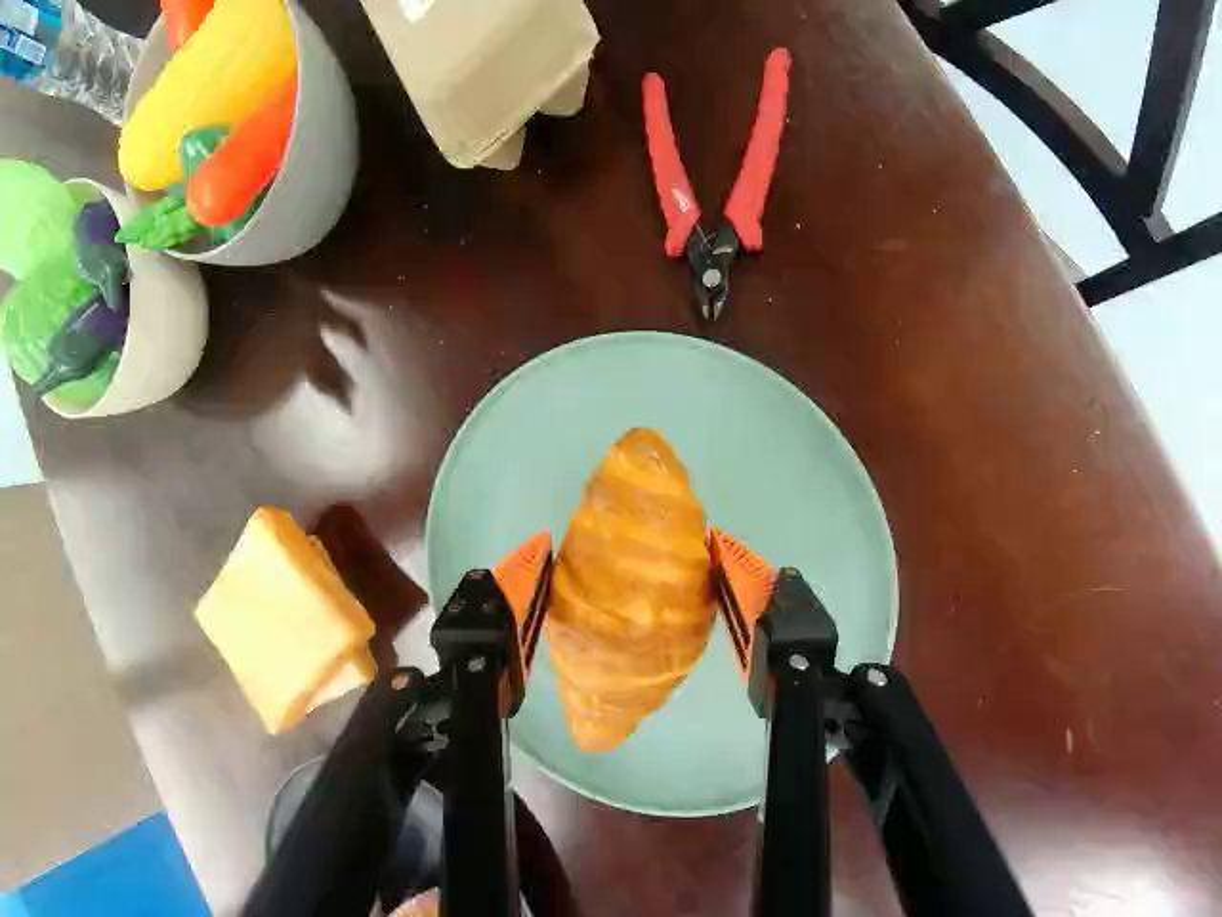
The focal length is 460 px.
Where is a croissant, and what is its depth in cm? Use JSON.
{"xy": [632, 660], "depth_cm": 16.2}
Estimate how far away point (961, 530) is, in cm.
20.7
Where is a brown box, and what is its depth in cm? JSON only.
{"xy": [487, 65], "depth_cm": 20.0}
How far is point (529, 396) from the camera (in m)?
0.253
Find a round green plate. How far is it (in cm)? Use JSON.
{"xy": [821, 499], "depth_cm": 21.3}
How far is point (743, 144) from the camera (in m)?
0.223
